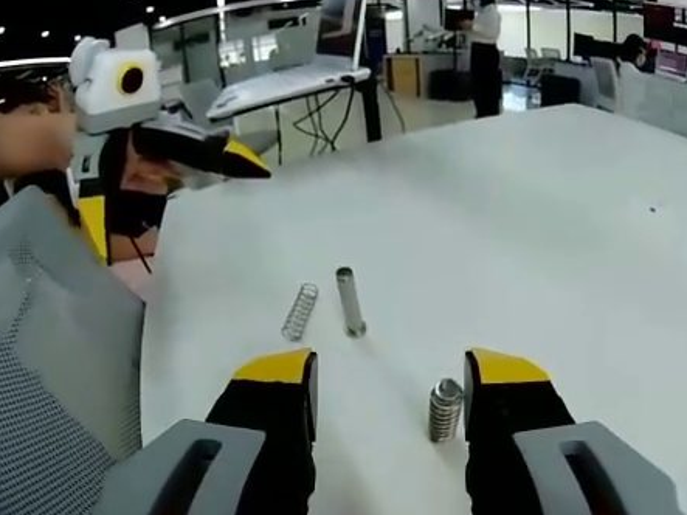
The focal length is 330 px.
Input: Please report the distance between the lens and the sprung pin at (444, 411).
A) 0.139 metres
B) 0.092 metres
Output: A)
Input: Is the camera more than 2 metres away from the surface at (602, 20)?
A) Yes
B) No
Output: A)
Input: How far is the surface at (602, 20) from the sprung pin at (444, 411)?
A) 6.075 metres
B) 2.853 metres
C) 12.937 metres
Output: A)
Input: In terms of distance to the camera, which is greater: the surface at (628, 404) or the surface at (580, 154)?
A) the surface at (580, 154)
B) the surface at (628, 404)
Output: A)
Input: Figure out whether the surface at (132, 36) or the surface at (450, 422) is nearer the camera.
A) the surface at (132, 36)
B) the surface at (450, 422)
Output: B)
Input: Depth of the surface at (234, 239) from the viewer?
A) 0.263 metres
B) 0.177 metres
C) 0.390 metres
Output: C)
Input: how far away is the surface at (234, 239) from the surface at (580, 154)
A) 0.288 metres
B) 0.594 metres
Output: B)
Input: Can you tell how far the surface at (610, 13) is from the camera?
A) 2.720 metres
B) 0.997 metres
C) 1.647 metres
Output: A)
